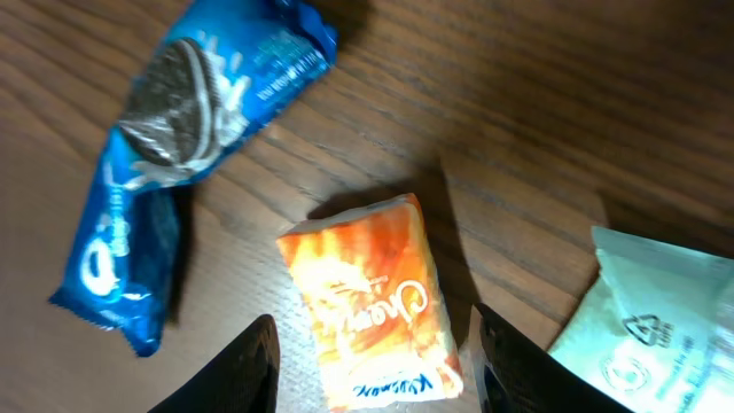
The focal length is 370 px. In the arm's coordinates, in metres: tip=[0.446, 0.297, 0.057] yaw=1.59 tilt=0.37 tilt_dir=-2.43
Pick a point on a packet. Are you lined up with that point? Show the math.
Packet: pixel (358, 257)
Going straight down, the gripper lands at: (387, 294)
Offset right in the picture: about -0.011 m
Offset up in the picture: about 0.012 m
Picture right, in the arm's axes = (cos(yaw), sin(yaw)) = (cos(1.59), sin(1.59)) = (-0.019, 1.000)
Picture up, in the arm's axes = (-sin(yaw), cos(yaw)) = (-1.000, -0.019)
Move = offset right * picture right + offset up * picture up = -0.011 * (-0.019, 1.000) + 0.012 * (-1.000, -0.019) = (-0.012, -0.011) m
Goal = tip + move = (0.446, 0.297) + (-0.012, -0.011) = (0.434, 0.286) m
Distance to move = sqrt((-0.012)^2 + (-0.011)^2) = 0.016 m
Lined up (within 0.02 m)? 0.016 < 0.02, so yes
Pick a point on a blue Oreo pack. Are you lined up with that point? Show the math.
Blue Oreo pack: pixel (246, 51)
Going straight down, the gripper lands at: (387, 294)
Offset right in the picture: about -0.048 m
Offset up in the picture: about 0.081 m
Picture right, in the arm's axes = (cos(yaw), sin(yaw)) = (cos(1.59), sin(1.59)) = (-0.019, 1.000)
Picture up, in the arm's axes = (-sin(yaw), cos(yaw)) = (-1.000, -0.019)
Move = offset right * picture right + offset up * picture up = -0.048 * (-0.019, 1.000) + 0.081 * (-1.000, -0.019) = (-0.080, -0.050) m
Goal = tip + move = (0.446, 0.297) + (-0.080, -0.050) = (0.366, 0.247) m
Distance to move = sqrt((-0.080)^2 + (-0.050)^2) = 0.094 m
Lined up (within 0.02 m)? 0.094 >= 0.02, so no
